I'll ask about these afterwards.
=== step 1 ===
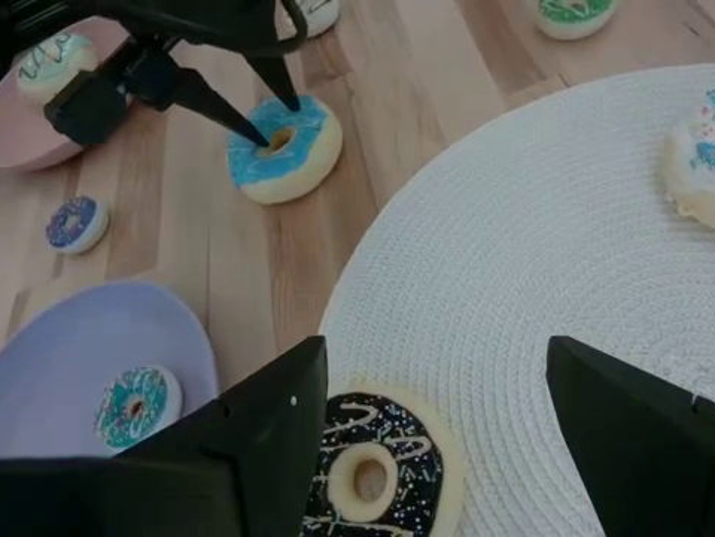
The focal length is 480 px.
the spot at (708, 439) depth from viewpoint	5.9 cm
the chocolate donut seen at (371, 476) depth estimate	20.7 cm
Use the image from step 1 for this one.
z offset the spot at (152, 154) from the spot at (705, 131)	21.0 cm
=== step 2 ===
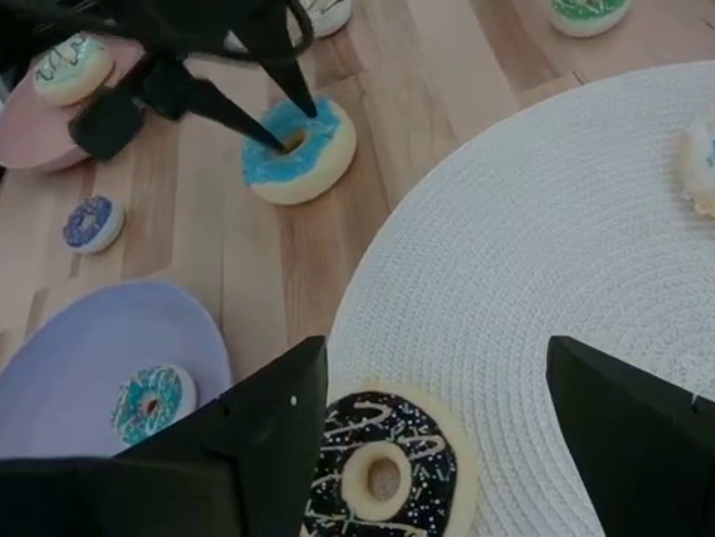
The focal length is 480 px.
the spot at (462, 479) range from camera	19.0 cm
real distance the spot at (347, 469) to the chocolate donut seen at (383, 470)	1.5 cm
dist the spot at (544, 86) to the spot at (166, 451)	30.9 cm
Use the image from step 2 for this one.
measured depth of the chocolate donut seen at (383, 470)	20.9 cm
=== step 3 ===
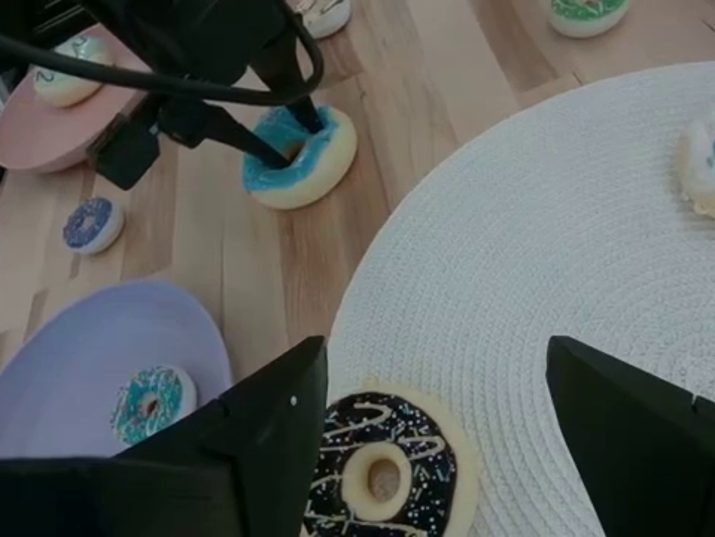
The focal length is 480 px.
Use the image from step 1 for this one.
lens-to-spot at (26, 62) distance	51.0 cm
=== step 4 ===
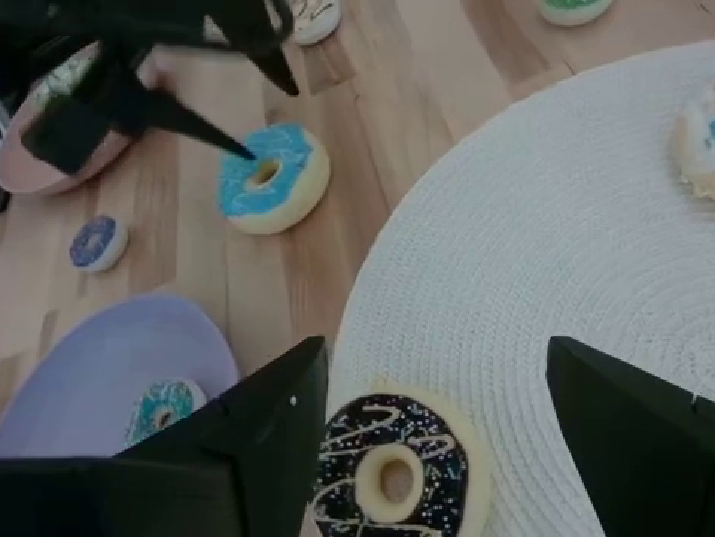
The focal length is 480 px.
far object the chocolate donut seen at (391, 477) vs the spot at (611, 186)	the spot at (611, 186)
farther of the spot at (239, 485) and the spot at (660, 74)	the spot at (660, 74)
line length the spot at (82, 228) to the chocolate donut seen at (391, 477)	33.5 cm
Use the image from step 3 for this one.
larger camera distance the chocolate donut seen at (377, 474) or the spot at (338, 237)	the spot at (338, 237)
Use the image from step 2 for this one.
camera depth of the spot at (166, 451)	6.2 cm
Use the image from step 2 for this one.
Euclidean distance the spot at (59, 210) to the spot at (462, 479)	41.9 cm
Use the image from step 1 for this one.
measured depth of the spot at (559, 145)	27.3 cm
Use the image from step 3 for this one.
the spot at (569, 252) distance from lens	24.2 cm
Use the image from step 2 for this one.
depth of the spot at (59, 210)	44.7 cm
